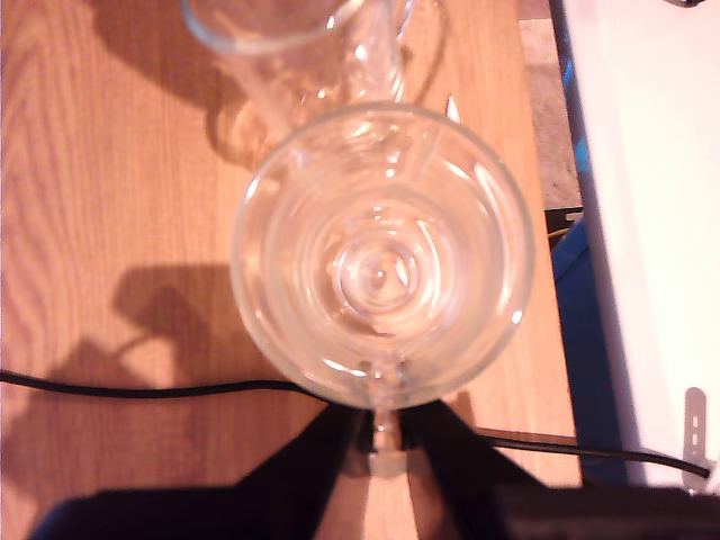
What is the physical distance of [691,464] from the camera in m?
0.237

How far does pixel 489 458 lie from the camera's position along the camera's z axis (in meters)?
0.087

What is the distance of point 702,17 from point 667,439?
0.246 metres

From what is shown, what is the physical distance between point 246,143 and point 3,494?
21.3cm

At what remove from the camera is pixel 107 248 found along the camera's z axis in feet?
0.895

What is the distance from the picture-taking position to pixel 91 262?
0.889ft

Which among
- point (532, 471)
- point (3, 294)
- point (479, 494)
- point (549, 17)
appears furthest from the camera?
point (549, 17)

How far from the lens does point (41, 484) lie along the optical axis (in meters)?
0.244

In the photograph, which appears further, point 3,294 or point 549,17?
point 549,17

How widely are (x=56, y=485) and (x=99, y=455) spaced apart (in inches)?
0.93

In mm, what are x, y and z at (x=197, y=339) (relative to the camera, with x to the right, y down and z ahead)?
(-89, 30, 260)

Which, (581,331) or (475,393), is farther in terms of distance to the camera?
(581,331)

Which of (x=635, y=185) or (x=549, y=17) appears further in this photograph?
(x=549, y=17)

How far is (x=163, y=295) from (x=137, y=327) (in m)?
0.021

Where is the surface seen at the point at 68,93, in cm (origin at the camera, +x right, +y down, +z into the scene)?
(-17.7, -10.8, 29.6)

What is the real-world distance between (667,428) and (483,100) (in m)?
0.195

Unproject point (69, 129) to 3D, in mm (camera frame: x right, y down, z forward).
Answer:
(-173, -86, 291)

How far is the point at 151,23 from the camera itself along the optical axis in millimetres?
307

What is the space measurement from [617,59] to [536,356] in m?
0.181

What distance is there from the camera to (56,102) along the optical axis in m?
0.295

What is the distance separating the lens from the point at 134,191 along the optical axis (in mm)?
280

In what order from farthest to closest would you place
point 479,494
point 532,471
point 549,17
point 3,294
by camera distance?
point 549,17, point 3,294, point 532,471, point 479,494

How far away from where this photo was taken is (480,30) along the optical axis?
30.0cm
